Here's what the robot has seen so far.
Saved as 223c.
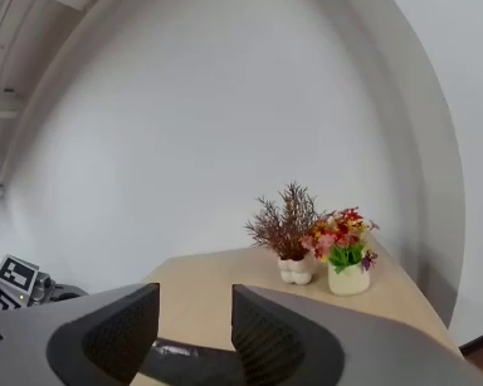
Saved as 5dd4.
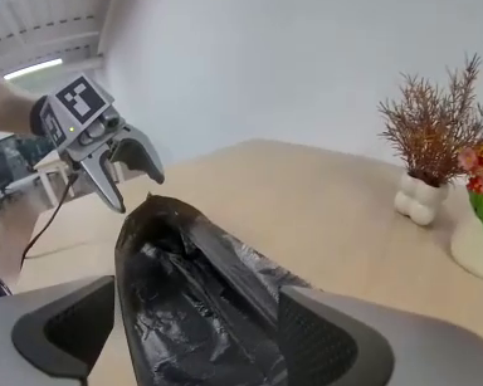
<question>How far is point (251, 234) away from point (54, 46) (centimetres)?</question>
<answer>Approx. 460.2 centimetres</answer>
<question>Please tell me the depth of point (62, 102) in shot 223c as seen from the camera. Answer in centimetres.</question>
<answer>Approx. 101.2 centimetres</answer>
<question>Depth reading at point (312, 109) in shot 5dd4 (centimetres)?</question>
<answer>Approx. 74.7 centimetres</answer>
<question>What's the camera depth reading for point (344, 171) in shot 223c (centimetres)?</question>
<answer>Approx. 80.3 centimetres</answer>
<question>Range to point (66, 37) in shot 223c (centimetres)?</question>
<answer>Approx. 74.9 centimetres</answer>
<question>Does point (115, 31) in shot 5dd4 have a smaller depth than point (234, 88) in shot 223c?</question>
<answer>No</answer>
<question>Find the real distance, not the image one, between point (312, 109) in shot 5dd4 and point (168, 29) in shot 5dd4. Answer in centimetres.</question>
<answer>Approx. 122.4 centimetres</answer>
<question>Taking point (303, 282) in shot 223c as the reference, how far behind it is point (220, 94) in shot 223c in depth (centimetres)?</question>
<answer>Approx. 30.9 centimetres</answer>
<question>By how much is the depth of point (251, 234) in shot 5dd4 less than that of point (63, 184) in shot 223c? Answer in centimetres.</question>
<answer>82.6 centimetres</answer>
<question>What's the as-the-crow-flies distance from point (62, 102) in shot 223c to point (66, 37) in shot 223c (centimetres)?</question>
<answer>Approx. 53.7 centimetres</answer>
